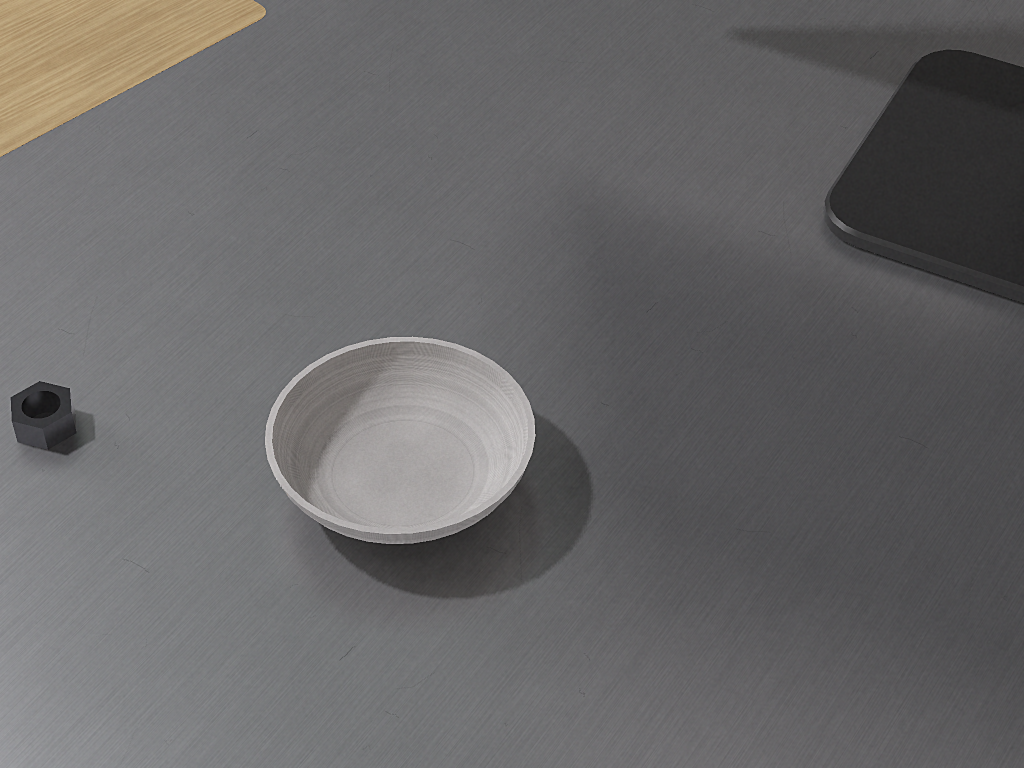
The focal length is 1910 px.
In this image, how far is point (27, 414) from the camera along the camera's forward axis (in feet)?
2.75

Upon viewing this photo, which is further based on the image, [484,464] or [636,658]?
[484,464]

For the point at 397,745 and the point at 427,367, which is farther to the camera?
the point at 427,367

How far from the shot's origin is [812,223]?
935 millimetres

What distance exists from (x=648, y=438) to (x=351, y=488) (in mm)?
132

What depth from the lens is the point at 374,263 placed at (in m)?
0.92

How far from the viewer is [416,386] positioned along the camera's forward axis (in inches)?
33.05

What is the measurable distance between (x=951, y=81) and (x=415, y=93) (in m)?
0.28

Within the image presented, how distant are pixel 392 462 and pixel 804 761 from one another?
8.63 inches

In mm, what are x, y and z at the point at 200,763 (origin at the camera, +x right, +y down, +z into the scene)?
(-117, 143, 717)

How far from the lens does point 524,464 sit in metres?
0.78

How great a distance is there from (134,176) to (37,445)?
7.34 inches

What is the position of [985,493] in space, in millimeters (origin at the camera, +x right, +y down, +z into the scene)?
(202, 47, 812)

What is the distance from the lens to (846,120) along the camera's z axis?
99.3 cm

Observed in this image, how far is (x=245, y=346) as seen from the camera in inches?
34.44

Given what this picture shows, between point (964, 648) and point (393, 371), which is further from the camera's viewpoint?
point (393, 371)

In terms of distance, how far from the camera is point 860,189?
938 mm

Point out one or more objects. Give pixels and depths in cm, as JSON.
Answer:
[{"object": "bowl", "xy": [400, 439], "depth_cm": 82.8}]
